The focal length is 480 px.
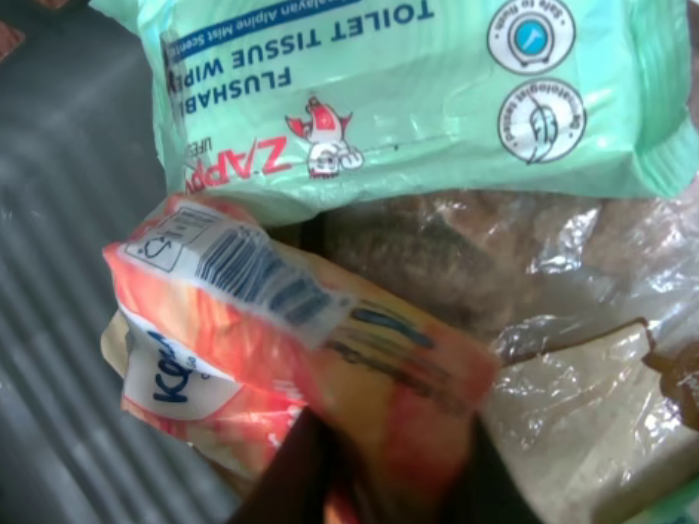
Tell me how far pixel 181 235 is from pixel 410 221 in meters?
0.05

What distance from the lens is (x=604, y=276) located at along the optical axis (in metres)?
0.10

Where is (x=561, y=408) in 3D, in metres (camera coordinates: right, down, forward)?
(0.047, 0.033, 0.105)

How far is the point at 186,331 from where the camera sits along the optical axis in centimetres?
9.0

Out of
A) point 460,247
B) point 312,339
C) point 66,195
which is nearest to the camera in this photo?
point 312,339

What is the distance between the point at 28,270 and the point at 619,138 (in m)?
0.17

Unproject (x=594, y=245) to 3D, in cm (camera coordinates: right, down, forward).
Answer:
(5.2, -0.3, 10.0)

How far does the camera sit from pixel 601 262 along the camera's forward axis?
0.10m

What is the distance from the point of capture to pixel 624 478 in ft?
0.36

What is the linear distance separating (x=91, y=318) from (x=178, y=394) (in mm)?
77

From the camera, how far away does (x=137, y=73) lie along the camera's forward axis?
0.14 meters

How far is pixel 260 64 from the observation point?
95mm

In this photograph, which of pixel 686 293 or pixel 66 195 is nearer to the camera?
pixel 686 293

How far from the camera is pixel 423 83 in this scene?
0.283 feet

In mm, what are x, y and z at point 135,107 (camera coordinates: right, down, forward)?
(-62, -45, 140)

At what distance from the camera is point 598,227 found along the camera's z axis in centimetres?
10.0

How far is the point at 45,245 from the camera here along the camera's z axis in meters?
0.15

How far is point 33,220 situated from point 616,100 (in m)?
0.16

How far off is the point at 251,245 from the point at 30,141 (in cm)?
10.2

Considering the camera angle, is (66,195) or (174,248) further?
(66,195)

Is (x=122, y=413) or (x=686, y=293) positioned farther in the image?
(x=122, y=413)

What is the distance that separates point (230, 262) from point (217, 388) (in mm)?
25

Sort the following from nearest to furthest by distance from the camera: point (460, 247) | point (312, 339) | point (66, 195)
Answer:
point (312, 339)
point (460, 247)
point (66, 195)
